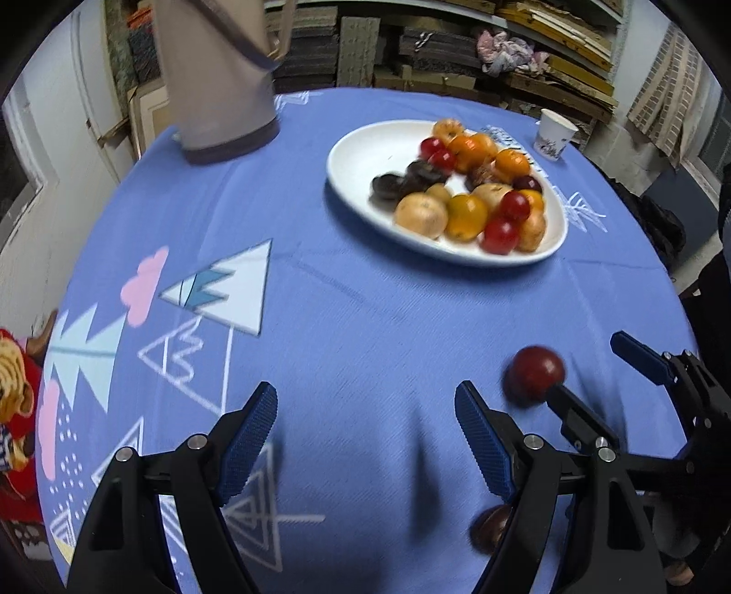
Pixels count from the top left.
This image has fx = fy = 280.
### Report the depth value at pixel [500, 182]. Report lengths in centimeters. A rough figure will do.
about 29 cm

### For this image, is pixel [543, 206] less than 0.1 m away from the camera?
no

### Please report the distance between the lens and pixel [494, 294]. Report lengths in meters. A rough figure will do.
about 0.22 m

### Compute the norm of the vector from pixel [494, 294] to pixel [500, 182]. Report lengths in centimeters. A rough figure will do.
about 17 cm

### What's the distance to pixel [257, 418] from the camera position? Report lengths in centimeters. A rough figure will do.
about 10 cm

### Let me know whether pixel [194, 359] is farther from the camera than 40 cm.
no

